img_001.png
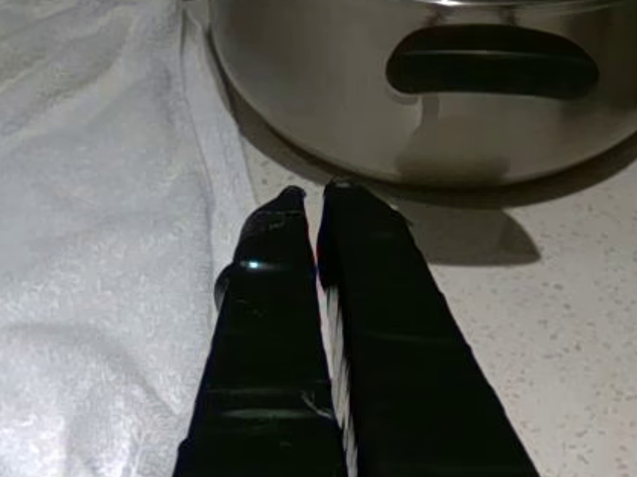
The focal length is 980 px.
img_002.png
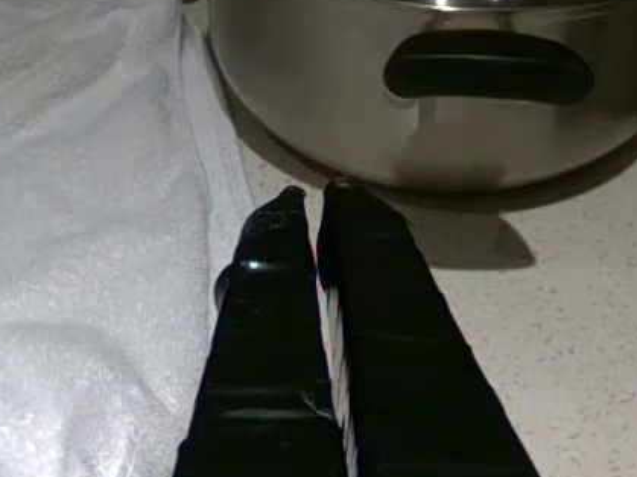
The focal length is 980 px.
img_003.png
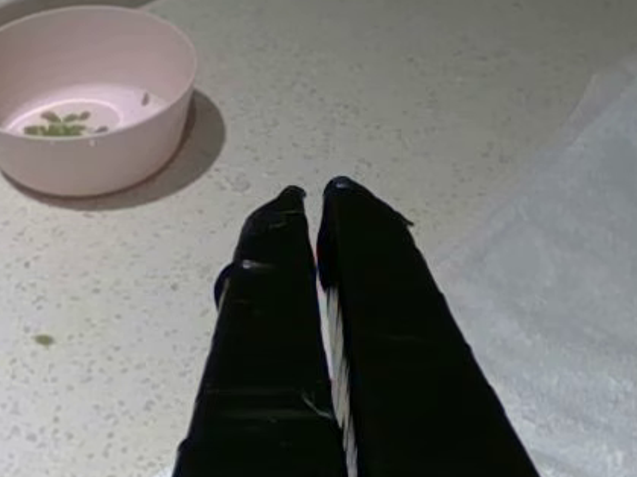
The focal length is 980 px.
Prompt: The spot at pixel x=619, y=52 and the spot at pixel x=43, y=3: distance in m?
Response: 0.332 metres

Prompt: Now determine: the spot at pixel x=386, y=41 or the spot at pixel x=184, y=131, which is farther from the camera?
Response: the spot at pixel x=386, y=41

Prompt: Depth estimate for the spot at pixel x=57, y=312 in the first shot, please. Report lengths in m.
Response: 0.407 metres

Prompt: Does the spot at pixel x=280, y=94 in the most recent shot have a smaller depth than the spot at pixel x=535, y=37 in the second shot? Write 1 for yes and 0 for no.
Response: 0

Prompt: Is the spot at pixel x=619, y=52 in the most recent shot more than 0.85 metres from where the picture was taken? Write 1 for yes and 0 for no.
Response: 0

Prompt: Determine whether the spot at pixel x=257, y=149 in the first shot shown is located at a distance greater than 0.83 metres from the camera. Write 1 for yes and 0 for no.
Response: 0

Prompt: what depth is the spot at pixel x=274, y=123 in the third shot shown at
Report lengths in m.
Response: 0.526 metres

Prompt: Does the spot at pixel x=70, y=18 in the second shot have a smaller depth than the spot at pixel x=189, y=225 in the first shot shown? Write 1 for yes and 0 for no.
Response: 0

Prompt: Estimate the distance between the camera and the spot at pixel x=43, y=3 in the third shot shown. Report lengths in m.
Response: 0.564 metres

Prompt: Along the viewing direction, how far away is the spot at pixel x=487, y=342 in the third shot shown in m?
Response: 0.404 metres

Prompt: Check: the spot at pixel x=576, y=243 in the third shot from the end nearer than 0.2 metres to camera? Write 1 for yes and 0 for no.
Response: 0

